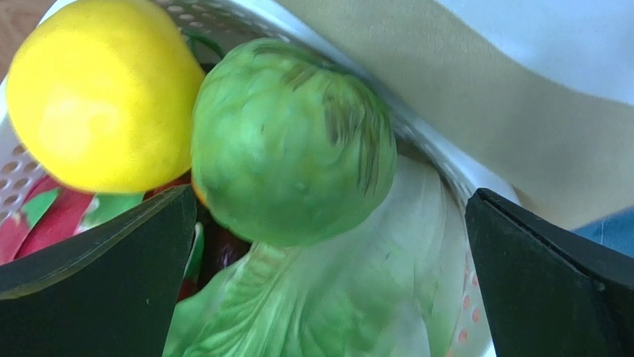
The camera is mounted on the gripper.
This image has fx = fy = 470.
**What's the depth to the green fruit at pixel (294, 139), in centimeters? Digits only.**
13.6

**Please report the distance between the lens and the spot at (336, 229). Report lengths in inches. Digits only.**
6.0

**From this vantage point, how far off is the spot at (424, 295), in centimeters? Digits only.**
18.8

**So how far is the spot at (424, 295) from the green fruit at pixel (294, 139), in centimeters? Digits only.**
9.1

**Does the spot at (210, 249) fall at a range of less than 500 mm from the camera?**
yep

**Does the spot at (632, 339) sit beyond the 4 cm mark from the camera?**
yep

